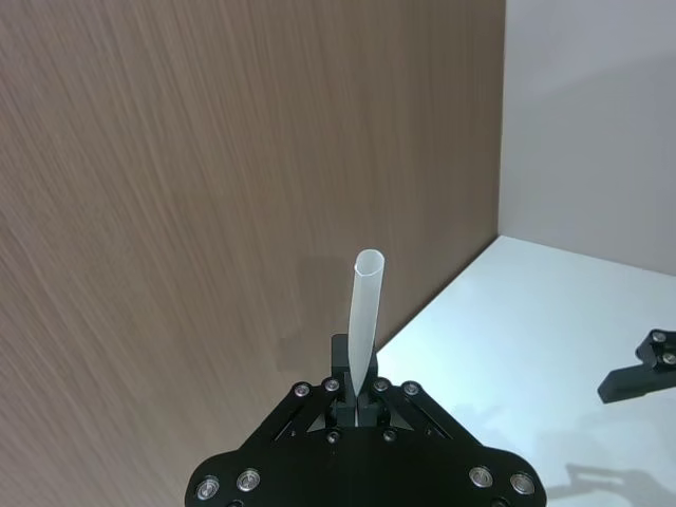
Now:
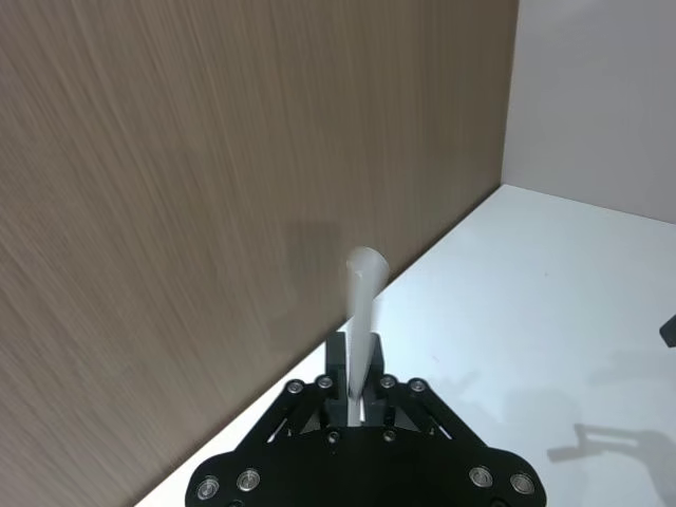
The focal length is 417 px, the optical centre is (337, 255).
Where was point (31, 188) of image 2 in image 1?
[109, 272]
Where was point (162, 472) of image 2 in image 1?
out of view
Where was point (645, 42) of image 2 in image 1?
[615, 118]
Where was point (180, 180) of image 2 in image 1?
[220, 256]
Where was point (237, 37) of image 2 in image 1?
[267, 141]
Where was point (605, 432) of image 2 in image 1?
[594, 472]
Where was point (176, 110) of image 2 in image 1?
[219, 202]
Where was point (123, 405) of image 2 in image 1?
[166, 449]
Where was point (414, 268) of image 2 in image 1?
[419, 317]
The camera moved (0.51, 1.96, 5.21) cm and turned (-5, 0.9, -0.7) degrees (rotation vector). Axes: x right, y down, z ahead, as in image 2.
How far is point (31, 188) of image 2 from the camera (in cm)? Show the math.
Match in image 1: (109, 272)
Lens distortion: small
Without the rotation = (109, 272) rotated by (5, -0.9, 0.7) degrees = (100, 233)
Parallax in x = 100 - 31 = 69 px
Pixels from centre = 100 - 337 = -237 px
Depth = (focal length * move right - pixels from centre * move ahead) / parallax = (417 * 0.51 - (-237) * 5.21) / 69 = (212.67 - (-1234.77)) / 69 = 1447.44 / 69 = 21.0 cm
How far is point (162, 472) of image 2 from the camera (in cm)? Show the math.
Match in image 1: out of view, so can't triangulate
Depth by eye: about 33.0 cm
